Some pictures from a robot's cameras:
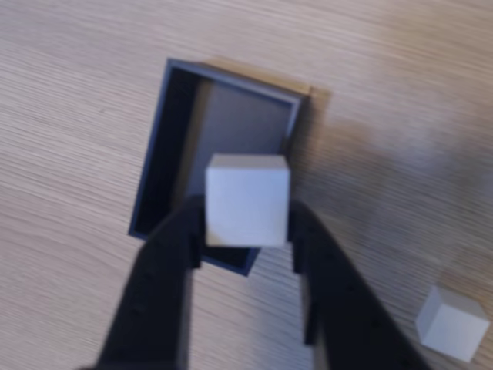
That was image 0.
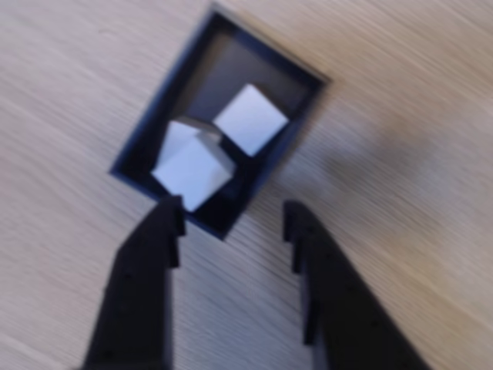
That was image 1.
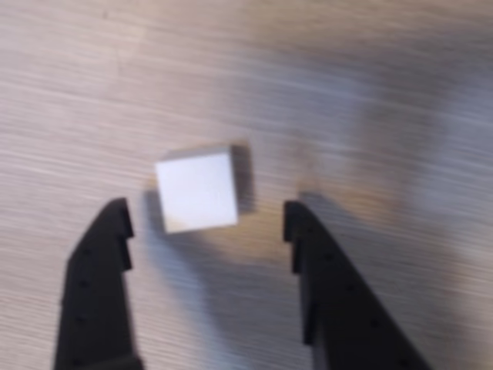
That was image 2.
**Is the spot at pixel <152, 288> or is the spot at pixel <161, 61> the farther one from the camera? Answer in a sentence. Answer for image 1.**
The spot at pixel <161, 61> is further away.

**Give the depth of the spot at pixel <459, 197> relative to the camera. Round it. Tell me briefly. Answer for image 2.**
Depth: 14 cm.

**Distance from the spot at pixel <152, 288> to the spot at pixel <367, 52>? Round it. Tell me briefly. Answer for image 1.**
About 13 cm.

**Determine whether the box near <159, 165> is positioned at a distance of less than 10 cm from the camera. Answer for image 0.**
Nope.

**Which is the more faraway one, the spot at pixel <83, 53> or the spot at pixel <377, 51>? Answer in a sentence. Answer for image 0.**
The spot at pixel <83, 53> is the more distant one.

